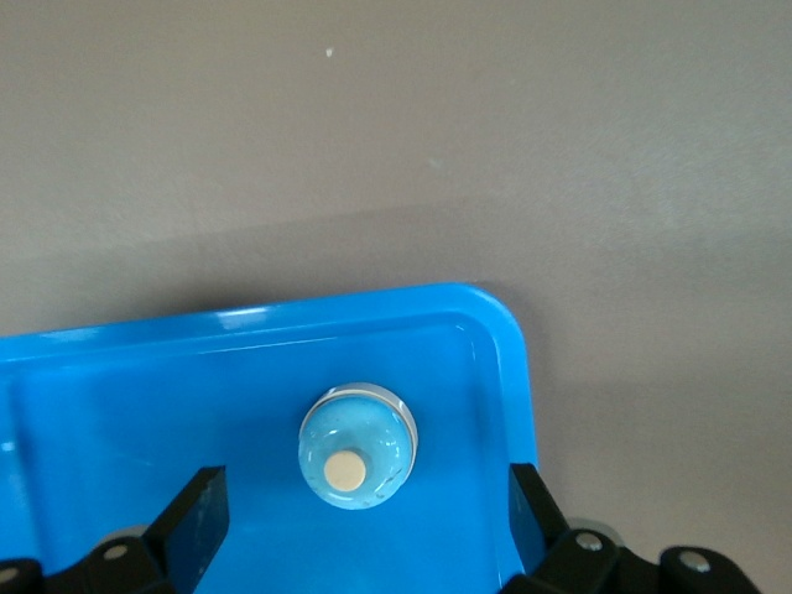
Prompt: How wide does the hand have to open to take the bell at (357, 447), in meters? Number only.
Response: 0.062

